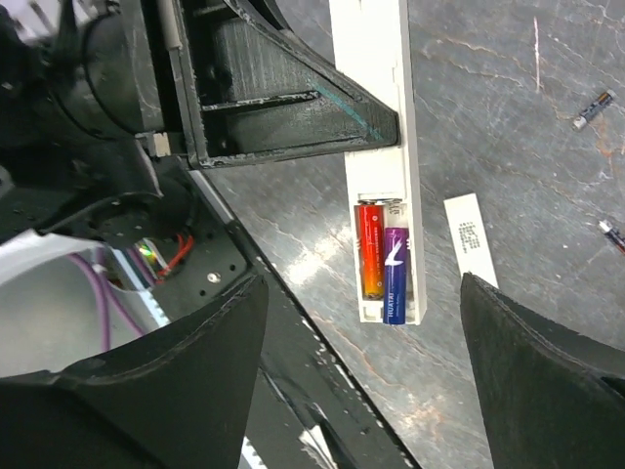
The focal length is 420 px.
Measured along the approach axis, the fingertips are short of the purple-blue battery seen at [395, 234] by 4 cm.
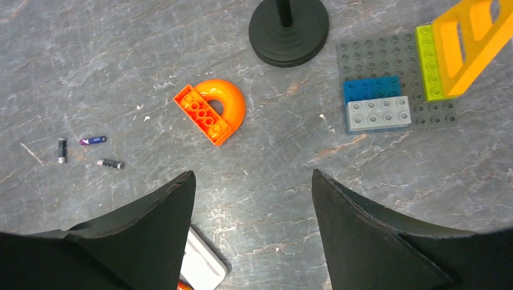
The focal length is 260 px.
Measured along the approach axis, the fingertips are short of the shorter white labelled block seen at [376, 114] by 13 cm.
